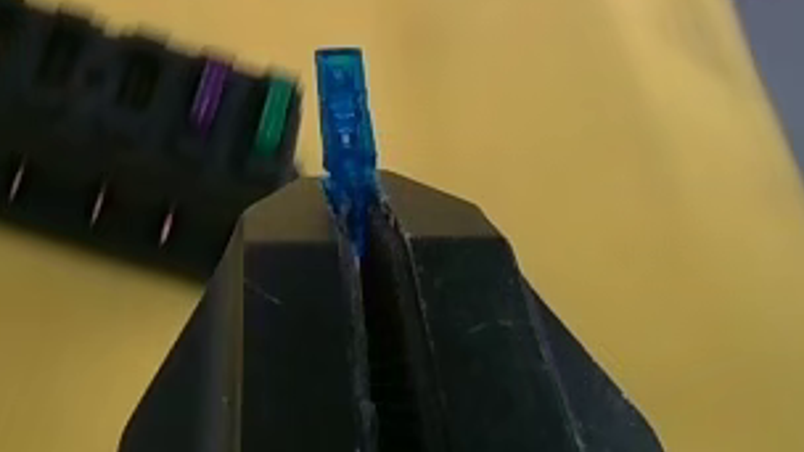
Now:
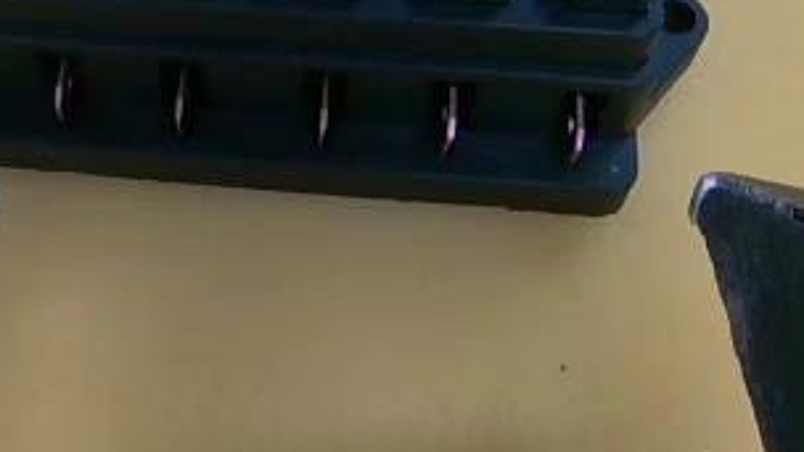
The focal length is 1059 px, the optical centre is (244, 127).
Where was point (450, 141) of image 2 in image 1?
[164, 240]
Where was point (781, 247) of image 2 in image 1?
on the gripper
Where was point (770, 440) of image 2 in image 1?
on the gripper
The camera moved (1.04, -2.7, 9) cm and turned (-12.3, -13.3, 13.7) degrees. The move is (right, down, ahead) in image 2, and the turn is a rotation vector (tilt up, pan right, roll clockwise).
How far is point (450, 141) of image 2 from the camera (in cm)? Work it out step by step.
Match in image 1: (164, 240)
Lens distortion: small
Without the rotation = (164, 240) rotated by (12.3, 13.3, -13.7) degrees = (412, -1)
Parallax in y = -1 - 141 = -142 px
Pixels from centre = -1 - 127 = -128 px
Depth = (focal length · move down - pixels from centre · move ahead) / parallax = (1059 · (-2.7) - (-128) · 9) / (-142) = (-2859.3 - (-1152)) / (-142) = -1707.3 / (-142) = 12.0 cm
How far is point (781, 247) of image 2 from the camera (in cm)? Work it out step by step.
Match in image 1: it moves with the camera, so can't triangulate
Depth by eye ≈ 8.8 cm
